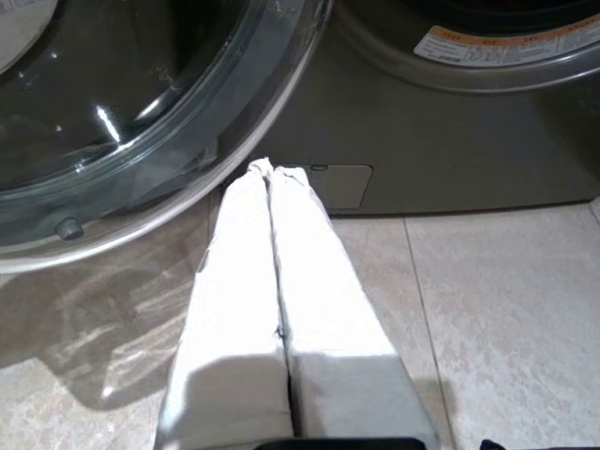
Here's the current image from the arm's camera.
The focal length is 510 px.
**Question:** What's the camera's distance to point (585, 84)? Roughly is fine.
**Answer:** 0.69 meters

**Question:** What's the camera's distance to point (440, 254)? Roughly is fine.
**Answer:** 0.87 meters

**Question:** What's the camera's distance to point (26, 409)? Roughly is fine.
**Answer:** 0.65 meters

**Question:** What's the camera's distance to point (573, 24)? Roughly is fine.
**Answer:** 0.65 meters

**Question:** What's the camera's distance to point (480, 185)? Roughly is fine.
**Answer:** 0.85 meters

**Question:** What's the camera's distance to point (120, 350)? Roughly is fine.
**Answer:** 0.72 meters

